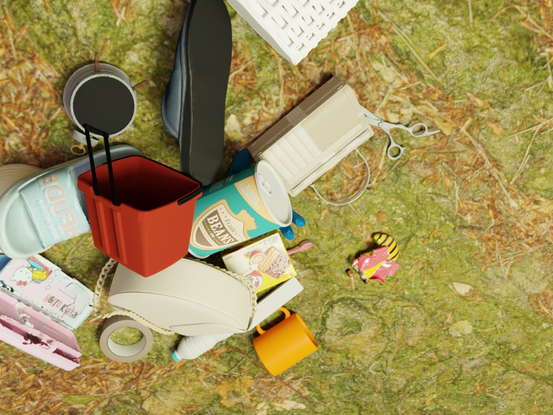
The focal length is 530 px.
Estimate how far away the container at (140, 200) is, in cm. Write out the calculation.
Edge pixels: (87, 124), (153, 274)
Actual size ≈ 21.7 cm
Size in pixels = √((153 - 87)² + (274 - 124)²) = 164 px
Depth = focal length × actual size / size in pixels = 530 × 21.7 / 164 = 70.1 cm
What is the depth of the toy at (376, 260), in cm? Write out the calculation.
Edge pixels: (394, 239), (363, 281)
Actual size ≈ 9.6 cm
Size in pixels = √((394 - 363)² + (281 - 239)²) = 52 px
Depth = focal length × actual size / size in pixels = 530 × 9.6 / 52 = 97.8 cm
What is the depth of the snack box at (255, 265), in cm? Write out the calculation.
Edge pixels: (225, 267), (283, 243)
Actual size ≈ 10.7 cm
Size in pixels = √((283 - 225)² + (267 - 243)²) = 63 px
Depth = focal length × actual size / size in pixels = 530 × 10.7 / 63 = 90.0 cm
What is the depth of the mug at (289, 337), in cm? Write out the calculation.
Edge pixels: (258, 356), (306, 325)
Actual size ≈ 10.7 cm
Size in pixels = √((306 - 258)² + (356 - 325)²) = 57 px
Depth = focal length × actual size / size in pixels = 530 × 10.7 / 57 = 99.5 cm
